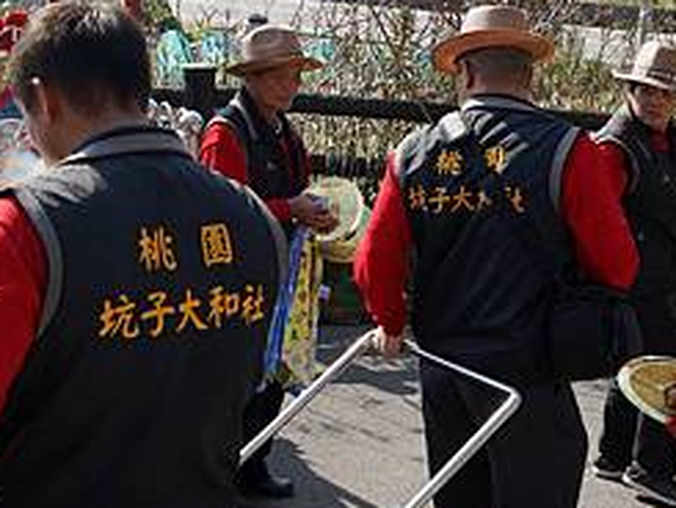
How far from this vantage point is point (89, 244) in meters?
2.59

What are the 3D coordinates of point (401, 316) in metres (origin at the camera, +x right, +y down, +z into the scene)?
(0.17, 0.17, 4.36)

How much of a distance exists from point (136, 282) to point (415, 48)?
7.13 m

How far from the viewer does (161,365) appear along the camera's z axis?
8.82ft

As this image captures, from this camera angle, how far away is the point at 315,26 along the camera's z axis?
10190mm

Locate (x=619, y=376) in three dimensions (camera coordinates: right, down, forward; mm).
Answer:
(614, 268, 3499)

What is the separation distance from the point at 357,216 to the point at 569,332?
2079 millimetres

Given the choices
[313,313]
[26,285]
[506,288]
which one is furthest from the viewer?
[313,313]

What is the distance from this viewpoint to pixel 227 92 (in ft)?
26.7

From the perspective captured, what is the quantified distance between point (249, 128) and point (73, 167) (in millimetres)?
2881

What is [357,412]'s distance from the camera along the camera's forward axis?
22.0ft

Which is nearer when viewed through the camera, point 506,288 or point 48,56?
point 48,56

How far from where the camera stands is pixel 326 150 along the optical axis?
9358 millimetres

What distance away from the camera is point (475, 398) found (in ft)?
13.5

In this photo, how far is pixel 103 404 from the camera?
265 cm

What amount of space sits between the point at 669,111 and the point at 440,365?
2.11 meters

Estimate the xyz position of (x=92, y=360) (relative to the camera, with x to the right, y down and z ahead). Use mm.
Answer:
(-411, 178, 2621)

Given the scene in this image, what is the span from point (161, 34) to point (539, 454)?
21.4 ft

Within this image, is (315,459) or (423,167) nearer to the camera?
(423,167)

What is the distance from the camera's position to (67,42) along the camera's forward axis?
274 cm

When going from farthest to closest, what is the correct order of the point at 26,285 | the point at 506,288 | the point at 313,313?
the point at 313,313 → the point at 506,288 → the point at 26,285

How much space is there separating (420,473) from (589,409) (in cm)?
126

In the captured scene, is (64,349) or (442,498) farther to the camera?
(442,498)
